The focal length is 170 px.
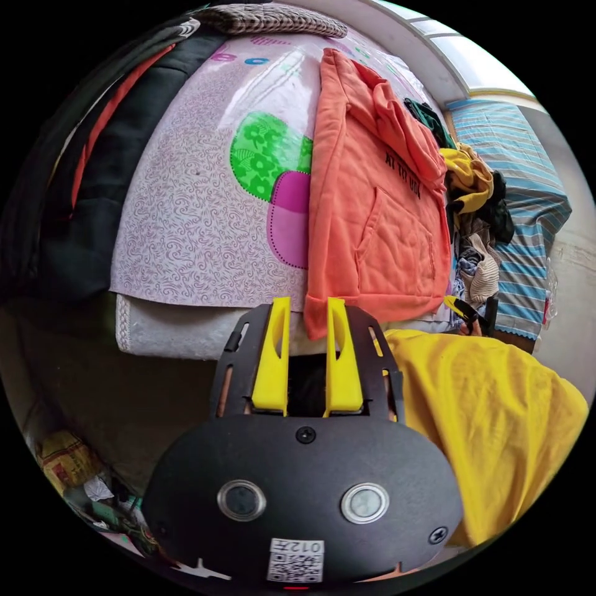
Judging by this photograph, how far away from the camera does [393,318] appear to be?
1.018ft

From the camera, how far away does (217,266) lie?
0.15 m

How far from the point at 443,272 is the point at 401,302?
31.8cm

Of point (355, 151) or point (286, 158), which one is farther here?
point (355, 151)

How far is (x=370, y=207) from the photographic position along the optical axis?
24.0 cm

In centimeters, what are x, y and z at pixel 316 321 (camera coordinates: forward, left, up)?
(20.6, -2.0, -2.1)

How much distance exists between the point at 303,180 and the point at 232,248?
0.13m

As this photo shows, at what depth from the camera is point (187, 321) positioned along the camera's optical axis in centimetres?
15.0

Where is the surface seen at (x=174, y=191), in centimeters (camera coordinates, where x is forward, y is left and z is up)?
(11.0, 11.0, 9.8)

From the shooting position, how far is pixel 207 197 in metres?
0.13

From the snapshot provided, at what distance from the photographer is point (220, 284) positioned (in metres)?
0.15

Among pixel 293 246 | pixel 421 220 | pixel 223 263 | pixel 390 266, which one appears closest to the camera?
pixel 223 263

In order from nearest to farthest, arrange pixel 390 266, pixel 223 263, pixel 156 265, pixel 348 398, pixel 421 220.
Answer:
pixel 348 398 → pixel 156 265 → pixel 223 263 → pixel 390 266 → pixel 421 220

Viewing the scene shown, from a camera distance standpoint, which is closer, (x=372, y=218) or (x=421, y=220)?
(x=372, y=218)

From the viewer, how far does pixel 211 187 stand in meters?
0.13

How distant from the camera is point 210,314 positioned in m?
0.16

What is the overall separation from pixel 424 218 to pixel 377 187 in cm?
23.2

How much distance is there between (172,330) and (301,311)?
146mm

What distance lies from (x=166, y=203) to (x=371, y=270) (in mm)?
272

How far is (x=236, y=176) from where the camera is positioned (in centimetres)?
14.0

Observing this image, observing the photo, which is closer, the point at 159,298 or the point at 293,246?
the point at 159,298

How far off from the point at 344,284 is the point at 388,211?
0.18 meters

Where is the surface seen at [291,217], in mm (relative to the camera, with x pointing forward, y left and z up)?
(191, 10, 100)
